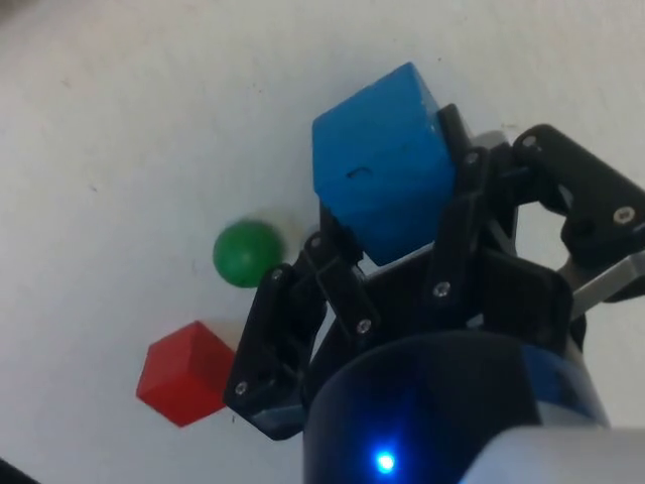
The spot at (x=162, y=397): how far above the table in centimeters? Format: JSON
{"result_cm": 5.1}
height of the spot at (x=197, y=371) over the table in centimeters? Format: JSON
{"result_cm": 4.3}
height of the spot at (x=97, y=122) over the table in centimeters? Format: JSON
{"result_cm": 0.0}
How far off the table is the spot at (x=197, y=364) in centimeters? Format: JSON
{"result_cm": 3.7}
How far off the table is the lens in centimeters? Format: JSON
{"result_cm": 32.5}
